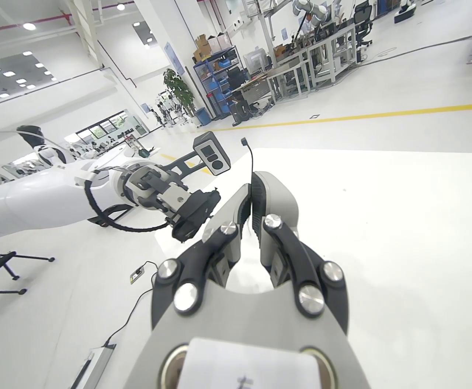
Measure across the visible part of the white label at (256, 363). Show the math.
Physical size: about 3.6 cm
Endpoints: (184, 363), (316, 363)
Apparent size = 316 - 184 = 132 px
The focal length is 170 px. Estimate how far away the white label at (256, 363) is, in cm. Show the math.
Depth = focal length * physical size / apparent size = 170 * 3.6 / 132 = 4.6 cm
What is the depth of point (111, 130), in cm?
537.4
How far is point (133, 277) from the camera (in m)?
1.450
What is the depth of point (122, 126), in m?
5.497
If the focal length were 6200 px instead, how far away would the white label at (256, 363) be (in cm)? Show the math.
Depth = focal length * physical size / apparent size = 6200 * 3.6 / 132 = 169.1 cm
